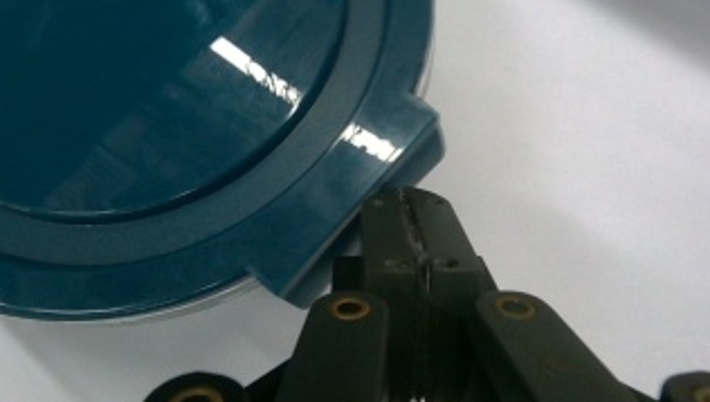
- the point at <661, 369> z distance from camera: 151 millimeters.
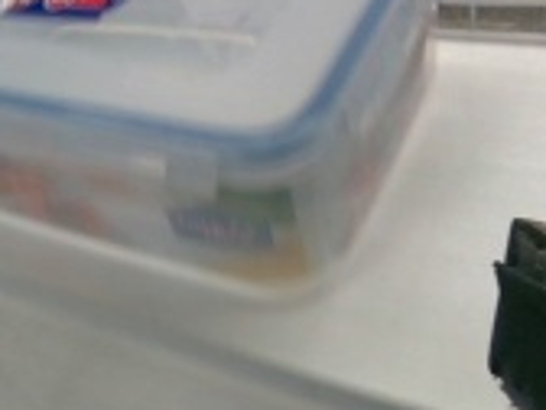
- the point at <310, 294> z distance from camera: 211 millimeters.
